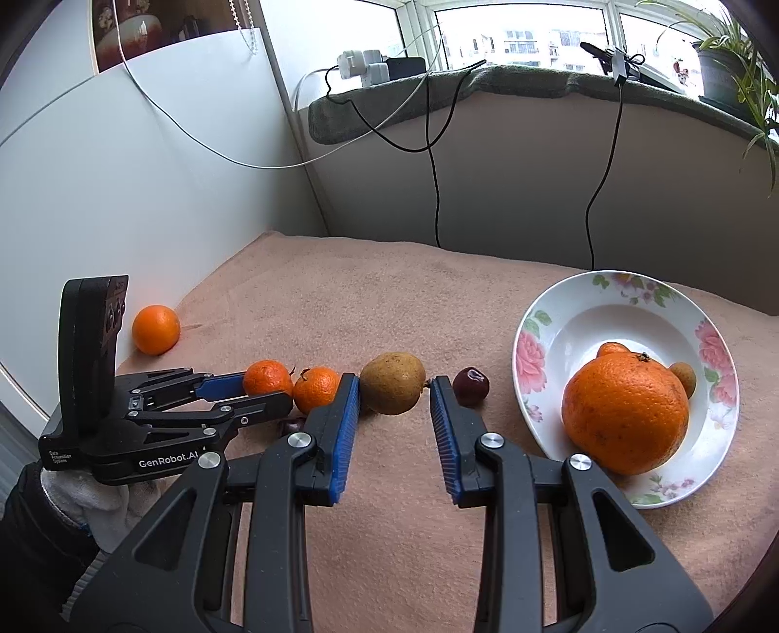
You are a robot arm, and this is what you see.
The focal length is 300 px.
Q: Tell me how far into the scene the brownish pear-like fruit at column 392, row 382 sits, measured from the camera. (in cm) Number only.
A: 11.2
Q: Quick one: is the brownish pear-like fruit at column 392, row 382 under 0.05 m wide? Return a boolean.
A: true
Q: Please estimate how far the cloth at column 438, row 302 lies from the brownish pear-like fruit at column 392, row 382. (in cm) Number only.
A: 15.9
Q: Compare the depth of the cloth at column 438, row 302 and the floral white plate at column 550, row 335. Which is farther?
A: cloth
